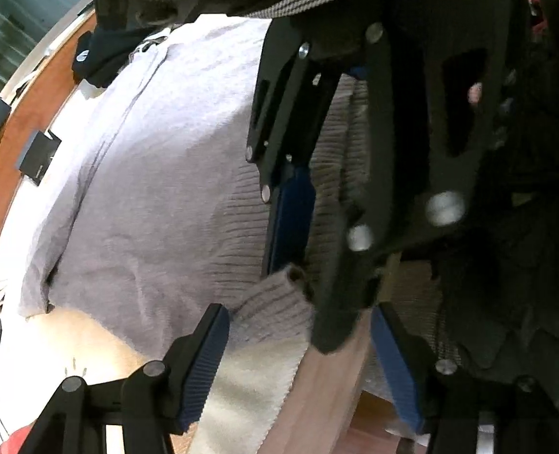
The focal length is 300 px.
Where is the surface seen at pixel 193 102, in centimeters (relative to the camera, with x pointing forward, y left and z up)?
(26.9, 8.6, 12.3)

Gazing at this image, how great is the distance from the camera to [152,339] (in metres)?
0.176

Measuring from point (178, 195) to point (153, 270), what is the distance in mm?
58

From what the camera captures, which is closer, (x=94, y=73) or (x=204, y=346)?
(x=204, y=346)

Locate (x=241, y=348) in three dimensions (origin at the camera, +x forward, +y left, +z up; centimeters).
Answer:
(15.0, 2.1, -6.5)

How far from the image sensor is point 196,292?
170 millimetres

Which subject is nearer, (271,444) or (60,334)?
(271,444)

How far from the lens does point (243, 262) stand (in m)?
0.162

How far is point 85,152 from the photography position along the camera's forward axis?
14.07 inches

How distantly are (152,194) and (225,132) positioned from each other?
80 millimetres

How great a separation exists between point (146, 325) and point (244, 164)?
0.420 ft

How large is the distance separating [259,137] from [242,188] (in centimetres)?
5.3

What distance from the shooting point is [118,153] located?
0.308 meters

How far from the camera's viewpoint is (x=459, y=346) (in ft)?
0.582

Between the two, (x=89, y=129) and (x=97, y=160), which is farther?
(x=89, y=129)

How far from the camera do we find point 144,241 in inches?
8.44

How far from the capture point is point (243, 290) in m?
0.156
